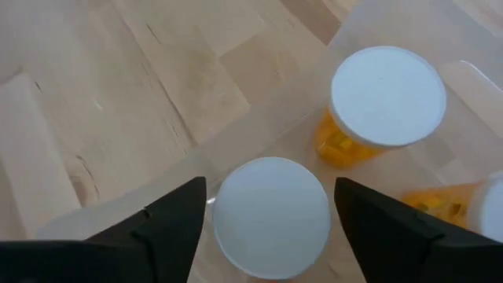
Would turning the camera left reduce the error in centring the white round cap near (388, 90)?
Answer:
no
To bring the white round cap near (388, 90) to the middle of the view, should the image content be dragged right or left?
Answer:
left
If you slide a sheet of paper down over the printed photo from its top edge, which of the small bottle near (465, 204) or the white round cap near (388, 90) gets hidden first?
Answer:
the white round cap
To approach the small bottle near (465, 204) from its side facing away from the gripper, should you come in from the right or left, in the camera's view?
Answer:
right
